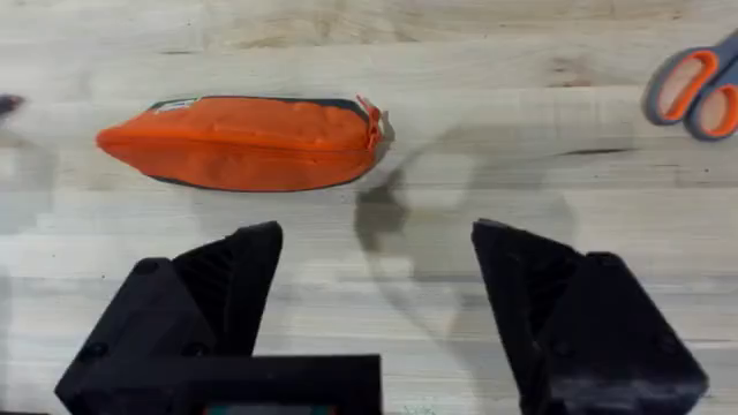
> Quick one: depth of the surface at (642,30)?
36.6 cm
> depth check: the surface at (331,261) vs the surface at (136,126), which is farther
the surface at (331,261)
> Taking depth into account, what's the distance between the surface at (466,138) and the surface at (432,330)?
18.5 cm
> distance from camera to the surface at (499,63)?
38.1 cm
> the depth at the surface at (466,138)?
38.9 cm
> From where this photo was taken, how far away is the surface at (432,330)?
40.5 cm
